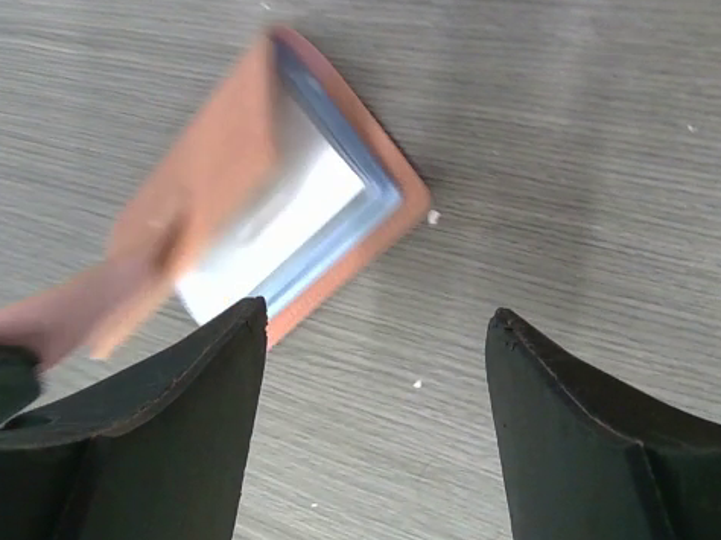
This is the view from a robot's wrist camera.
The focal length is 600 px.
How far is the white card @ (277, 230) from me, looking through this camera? roughly 22.0 centimeters
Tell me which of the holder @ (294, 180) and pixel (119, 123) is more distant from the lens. pixel (119, 123)
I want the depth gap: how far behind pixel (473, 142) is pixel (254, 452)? roughly 7.2 centimeters
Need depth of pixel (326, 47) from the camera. roughly 20.2 centimeters
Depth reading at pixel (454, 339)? roughly 20.8 centimeters
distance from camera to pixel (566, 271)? roughly 18.6 centimeters
